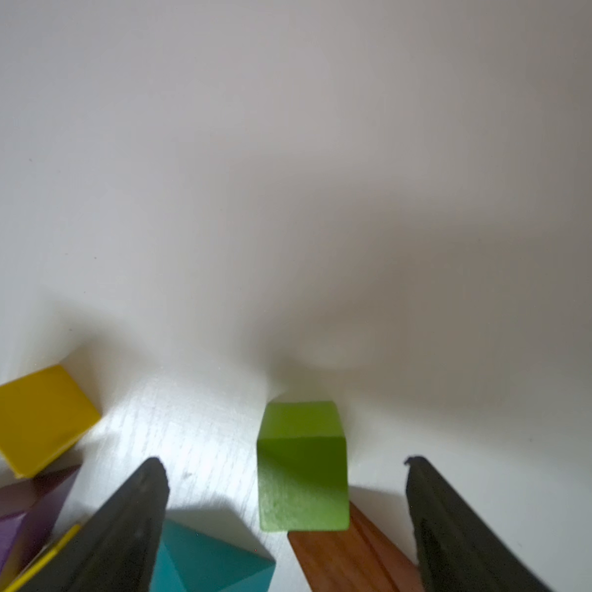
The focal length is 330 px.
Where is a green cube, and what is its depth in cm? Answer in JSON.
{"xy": [301, 440], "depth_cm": 11.2}
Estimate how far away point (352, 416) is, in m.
0.141
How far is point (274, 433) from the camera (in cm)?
11.5
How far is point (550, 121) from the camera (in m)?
0.137
